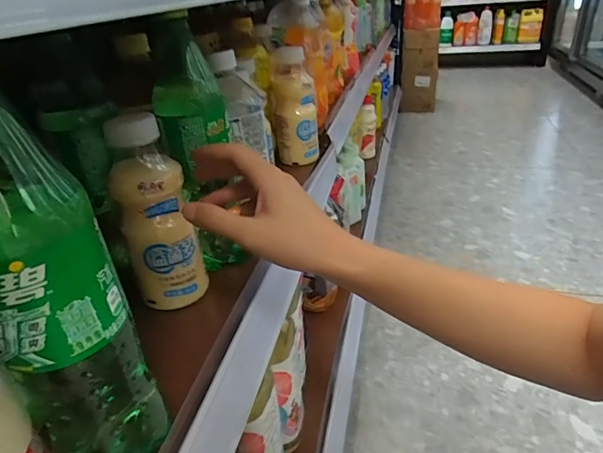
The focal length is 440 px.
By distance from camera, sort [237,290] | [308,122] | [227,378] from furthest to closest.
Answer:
[308,122] > [237,290] > [227,378]

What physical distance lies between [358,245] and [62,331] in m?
0.20

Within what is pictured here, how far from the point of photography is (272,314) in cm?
39.5

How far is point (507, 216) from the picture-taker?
140.1 centimetres

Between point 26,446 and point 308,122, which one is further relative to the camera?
point 308,122

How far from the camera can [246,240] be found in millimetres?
302

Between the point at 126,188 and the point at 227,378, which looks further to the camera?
the point at 227,378

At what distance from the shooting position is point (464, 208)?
147.8 centimetres

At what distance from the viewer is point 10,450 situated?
0.19 m

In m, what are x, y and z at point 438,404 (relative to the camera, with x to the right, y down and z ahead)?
(0.252, 0.328, 0.805)

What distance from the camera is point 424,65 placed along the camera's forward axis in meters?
2.44

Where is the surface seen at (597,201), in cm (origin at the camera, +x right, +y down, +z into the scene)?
(98.7, -8.2, 145.9)

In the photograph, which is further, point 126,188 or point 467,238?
point 467,238

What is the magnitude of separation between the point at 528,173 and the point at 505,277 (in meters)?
0.75

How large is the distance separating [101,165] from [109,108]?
49 mm

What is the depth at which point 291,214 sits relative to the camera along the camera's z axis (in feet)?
1.01

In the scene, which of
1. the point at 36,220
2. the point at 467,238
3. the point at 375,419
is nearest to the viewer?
the point at 36,220

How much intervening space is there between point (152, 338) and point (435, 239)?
3.549 ft

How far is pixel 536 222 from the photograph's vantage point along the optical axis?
53.60 inches

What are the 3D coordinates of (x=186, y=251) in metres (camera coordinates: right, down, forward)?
(-0.098, 0.021, 0.373)

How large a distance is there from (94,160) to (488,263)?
1090 millimetres

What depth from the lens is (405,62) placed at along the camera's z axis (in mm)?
2427

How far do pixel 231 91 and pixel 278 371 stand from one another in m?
0.30
